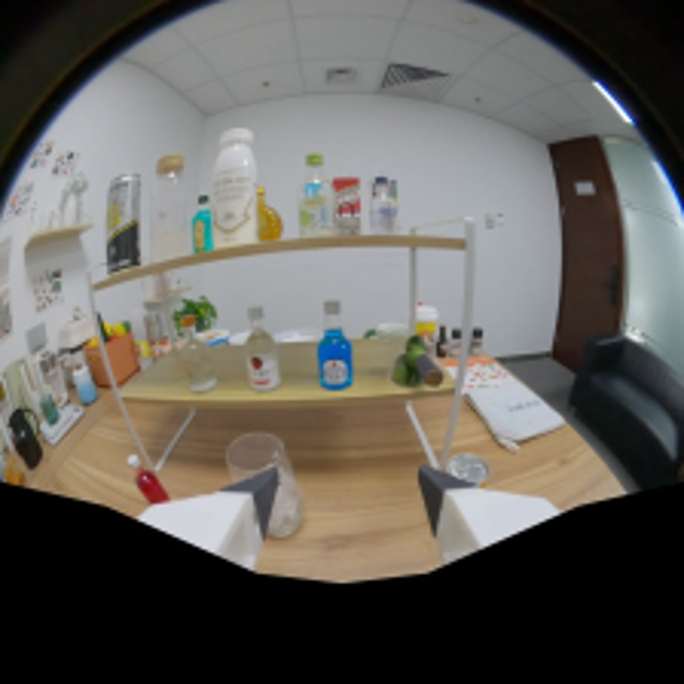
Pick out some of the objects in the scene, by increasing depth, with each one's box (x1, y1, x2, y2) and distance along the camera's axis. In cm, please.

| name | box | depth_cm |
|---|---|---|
| white plastic bottle | [211, 128, 260, 247] | 22.8 |
| clear glass bottle | [299, 153, 333, 238] | 23.5 |
| clear glass bottle | [150, 153, 189, 263] | 24.3 |
| small red bottle | [128, 455, 171, 504] | 24.7 |
| clear glass cup | [226, 434, 302, 537] | 26.9 |
| clear glass bottle | [177, 315, 217, 394] | 28.5 |
| clear glass bottle | [244, 305, 281, 391] | 28.9 |
| clear glass bottle | [318, 302, 354, 391] | 29.1 |
| clear glass bottle | [369, 177, 397, 235] | 33.3 |
| teal bottle | [192, 195, 214, 253] | 33.9 |
| clear glass bottle | [256, 186, 284, 241] | 34.3 |
| two-tier wooden shelf | [89, 220, 473, 470] | 38.9 |

